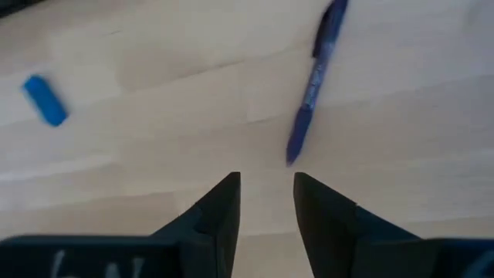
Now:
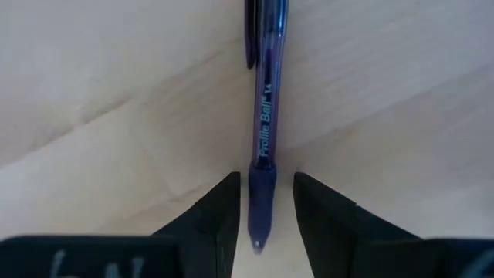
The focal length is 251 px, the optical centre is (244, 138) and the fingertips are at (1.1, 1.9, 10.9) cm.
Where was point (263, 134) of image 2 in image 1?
[311, 91]
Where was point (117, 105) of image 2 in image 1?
[235, 63]
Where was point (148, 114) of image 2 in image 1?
[250, 71]
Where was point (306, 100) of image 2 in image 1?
[340, 79]
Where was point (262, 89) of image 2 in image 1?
[316, 67]
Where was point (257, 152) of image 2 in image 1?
[305, 101]
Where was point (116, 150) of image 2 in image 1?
[226, 87]
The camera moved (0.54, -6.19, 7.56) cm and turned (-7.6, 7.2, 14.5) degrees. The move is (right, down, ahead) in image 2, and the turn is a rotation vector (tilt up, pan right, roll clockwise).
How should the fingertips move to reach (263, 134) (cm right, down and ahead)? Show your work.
Match in image 1: (311, 91)
Lens distortion: small
With the camera's turn undone = (311, 91) rotated by (7.6, -7.2, -14.5) degrees = (262, 45)
Disparity in y = 45 - 134 = -89 px
Pixels from centre = 45 - 138 = -93 px
Depth = (focal length × move down - pixels from centre × move ahead) / disparity = (251 × (-6.19) - (-93) × 7.56) / (-89) = (-1553.69 - (-703.08)) / (-89) = -850.61 / (-89) = 9.6 cm
Right of the camera = (x - centre x) × depth / focal length = (263 - 244) × 9.6 / 251 = 0.7 cm
Down from the camera = (y - centre y) × depth / focal length = (134 - 138) × 9.6 / 251 = -0.2 cm
Offset = (right, down, depth) - fingertips = (0.7, -0.2, 9.6) - (1.1, 1.9, 10.9) = (-0.4, -2.1, -1.3) cm
Between the fingers? no
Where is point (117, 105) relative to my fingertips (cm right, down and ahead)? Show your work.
Match in image 1: (235, 63)
Lens distortion: small
With the camera's turn undone = (235, 63) rotated by (7.6, -7.2, -14.5) degrees = (178, 33)
Disparity in y = 33 - 105 = -72 px
Pixels from centre = 33 - 138 = -105 px
Depth = (focal length × move down - pixels from centre × move ahead) / disparity = (251 × (-6.19) - (-105) × 7.56) / (-72) = (-1553.69 - (-793.8)) / (-72) = -759.89 / (-72) = 10.6 cm
Right of the camera = (x - centre x) × depth / focal length = (117 - 244) × 10.6 / 251 = -5.4 cm
Down from the camera = (y - centre y) × depth / focal length = (105 - 138) × 10.6 / 251 = -1.4 cm
Offset = (right, down, depth) - fingertips = (-5.4, -1.4, 10.6) - (1.1, 1.9, 10.9) = (-6.5, -3.3, -0.3) cm
Between the fingers? no
